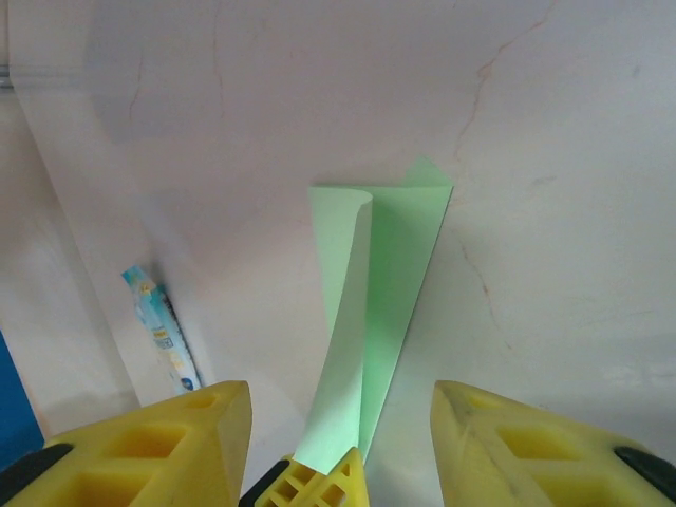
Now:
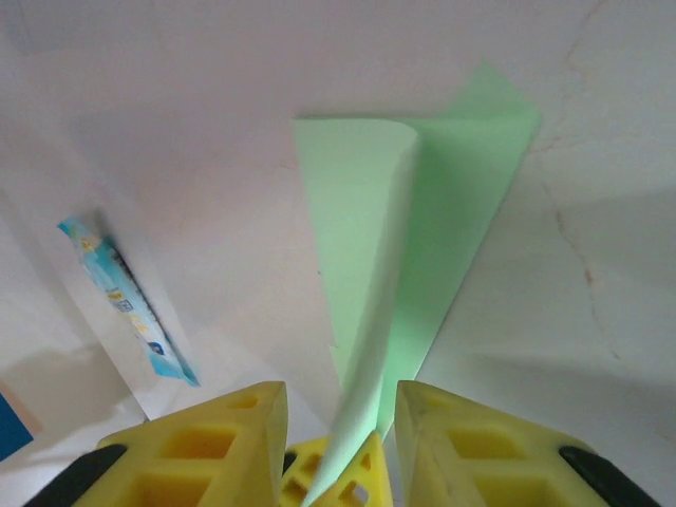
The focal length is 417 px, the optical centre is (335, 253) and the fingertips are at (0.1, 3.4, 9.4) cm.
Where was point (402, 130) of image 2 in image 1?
[363, 195]
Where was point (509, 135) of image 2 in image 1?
[435, 197]
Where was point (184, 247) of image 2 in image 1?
[222, 289]
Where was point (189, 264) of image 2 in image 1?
[224, 303]
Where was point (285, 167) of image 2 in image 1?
[301, 222]
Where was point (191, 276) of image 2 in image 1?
[225, 313]
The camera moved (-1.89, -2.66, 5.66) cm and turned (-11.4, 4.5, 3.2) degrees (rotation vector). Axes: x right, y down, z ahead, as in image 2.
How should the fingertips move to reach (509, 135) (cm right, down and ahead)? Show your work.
In image 1: (435, 197)
Lens distortion: small
With the camera's turn undone = (435, 197) rotated by (11.4, -4.5, -3.2) degrees = (399, 106)
Shift in x = 399 - 509 = -110 px
Pixels from centre = 399 - 335 = 64 px
Depth = (focal length * move right - pixels from centre * move ahead) / shift = (417 * (-1.89) - 64 * 5.66) / (-110) = (-788.13 - 362.24) / (-110) = -1150.37 / (-110) = 10.5 cm
Right of the camera = (x - centre x) * depth / focal length = (509 - 335) * 10.5 / 417 = 4.4 cm
Down from the camera = (y - centre y) * depth / focal length = (135 - 253) * 10.5 / 417 = -3.0 cm
Offset = (right, down, depth) - fingertips = (4.4, -3.0, 10.5) - (0.1, 3.4, 9.4) = (4.3, -6.4, 1.1) cm
Between the fingers? no
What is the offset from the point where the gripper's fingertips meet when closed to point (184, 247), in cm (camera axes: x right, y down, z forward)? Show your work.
In image 1: (222, 289)
Lens distortion: small
With the camera's turn undone = (222, 289) rotated by (11.4, -4.5, -3.2) degrees = (186, 213)
Shift in y = 213 - 247 = -34 px
Pixels from centre = 213 - 253 = -40 px
Depth = (focal length * move down - pixels from centre * move ahead) / shift = (417 * (-2.66) - (-40) * 5.66) / (-34) = (-1109.22 - (-226.4)) / (-34) = -882.82 / (-34) = 26.0 cm
Right of the camera = (x - centre x) * depth / focal length = (184 - 335) * 26.0 / 417 = -9.4 cm
Down from the camera = (y - centre y) * depth / focal length = (247 - 253) * 26.0 / 417 = -0.4 cm
Offset = (right, down, depth) - fingertips = (-9.4, -0.4, 26.0) - (0.1, 3.4, 9.4) = (-9.5, -3.8, 16.6) cm
Between the fingers? no
